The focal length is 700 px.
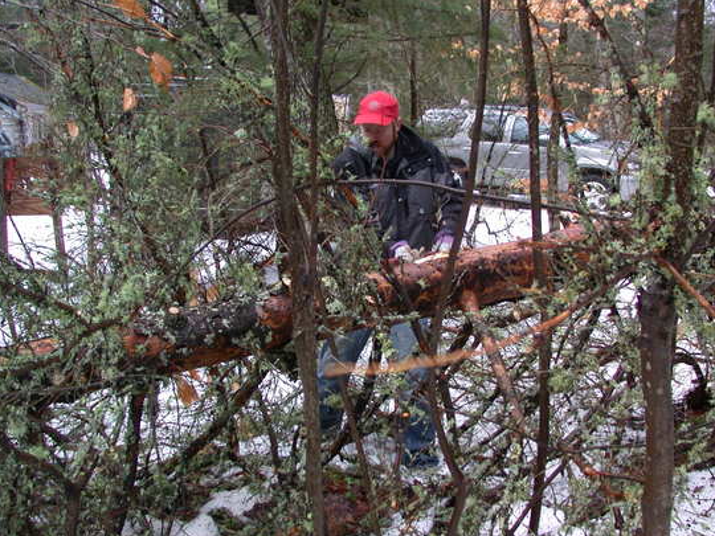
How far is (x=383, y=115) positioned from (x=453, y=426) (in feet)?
5.47

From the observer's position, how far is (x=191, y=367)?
2.17 metres

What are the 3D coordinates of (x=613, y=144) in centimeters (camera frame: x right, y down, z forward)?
(73, -35, 196)

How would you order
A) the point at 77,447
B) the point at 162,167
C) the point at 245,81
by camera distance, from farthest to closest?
the point at 162,167 > the point at 77,447 > the point at 245,81

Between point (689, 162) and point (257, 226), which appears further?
point (257, 226)

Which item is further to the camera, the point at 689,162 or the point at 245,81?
the point at 245,81

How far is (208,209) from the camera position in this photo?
193 cm

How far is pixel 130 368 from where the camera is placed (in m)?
1.98

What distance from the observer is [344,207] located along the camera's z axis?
5.48 feet

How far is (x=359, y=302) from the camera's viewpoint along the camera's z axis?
1847 mm

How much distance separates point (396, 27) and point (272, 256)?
3.04 m

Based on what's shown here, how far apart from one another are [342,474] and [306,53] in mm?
2161

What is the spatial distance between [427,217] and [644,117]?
2041 millimetres

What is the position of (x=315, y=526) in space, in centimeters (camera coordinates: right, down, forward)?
(-8, 48, 130)

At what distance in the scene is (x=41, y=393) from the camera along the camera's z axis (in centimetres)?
186

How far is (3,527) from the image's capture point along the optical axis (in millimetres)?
1925

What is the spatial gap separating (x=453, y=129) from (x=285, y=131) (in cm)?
466

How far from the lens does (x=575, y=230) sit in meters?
2.82

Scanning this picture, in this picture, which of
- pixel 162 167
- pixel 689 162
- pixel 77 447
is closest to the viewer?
pixel 689 162

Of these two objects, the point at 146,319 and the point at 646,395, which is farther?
the point at 146,319

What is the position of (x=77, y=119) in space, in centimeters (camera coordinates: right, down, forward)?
(-105, -56, 264)

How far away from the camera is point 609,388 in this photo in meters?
2.17

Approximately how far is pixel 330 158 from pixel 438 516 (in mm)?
1244
